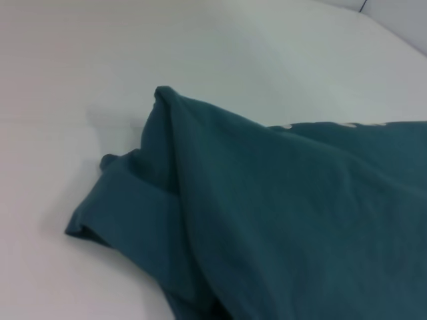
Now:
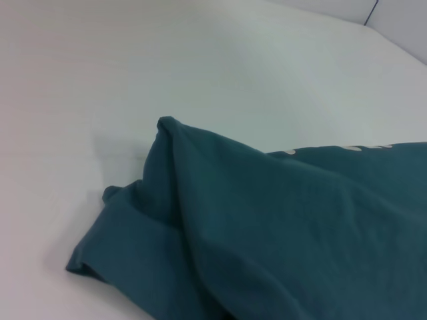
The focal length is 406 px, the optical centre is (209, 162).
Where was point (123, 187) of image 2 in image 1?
[121, 155]
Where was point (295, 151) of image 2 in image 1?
[292, 125]
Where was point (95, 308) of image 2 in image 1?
[95, 270]
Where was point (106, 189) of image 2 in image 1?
[103, 157]
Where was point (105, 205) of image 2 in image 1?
[102, 173]
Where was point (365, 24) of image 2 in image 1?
[360, 11]
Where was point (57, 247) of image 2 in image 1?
[55, 211]
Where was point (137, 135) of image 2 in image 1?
[133, 107]
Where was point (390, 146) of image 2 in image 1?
[385, 124]
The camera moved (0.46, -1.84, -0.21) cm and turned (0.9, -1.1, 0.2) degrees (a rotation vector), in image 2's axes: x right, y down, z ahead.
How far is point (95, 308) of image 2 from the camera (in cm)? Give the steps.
Same point in image 1: (95, 270)
Lens distortion: small
With the camera's turn undone = (95, 270) rotated by (-0.9, 1.1, -0.2) degrees = (103, 277)
Disparity in y = 277 - 308 = -31 px
Pixels from centre = 277 - 162 = 115 px
Depth = (focal length × move down - pixels from centre × move ahead) / disparity = (406 × (-1.84) - 115 × (-0.21)) / (-31) = (-747.04 - (-24.15)) / (-31) = -722.89 / (-31) = 23.3 cm
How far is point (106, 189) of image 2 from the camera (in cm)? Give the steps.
Same point in image 1: (103, 157)
Lens distortion: small
With the camera's turn undone = (103, 157) rotated by (-0.9, 1.1, -0.2) degrees = (111, 164)
Disparity in y = 164 - 189 = -25 px
Pixels from centre = 164 - 162 = 2 px
Depth = (focal length × move down - pixels from centre × move ahead) / disparity = (406 × (-1.84) - 2 × (-0.21)) / (-25) = (-747.04 - (-0.42)) / (-25) = -746.62 / (-25) = 29.9 cm
